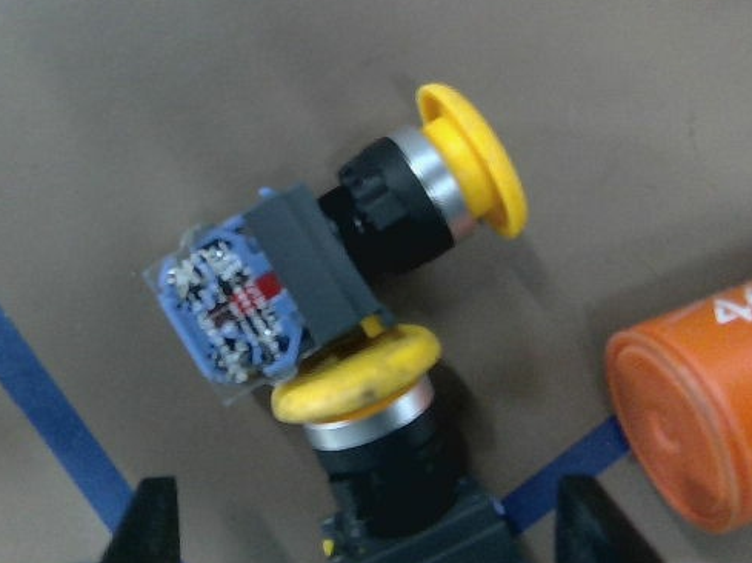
Tell me how far the end effector's fingertips are from the orange cylinder at [706, 377].
(1) 34 millimetres
(2) 74 millimetres
2
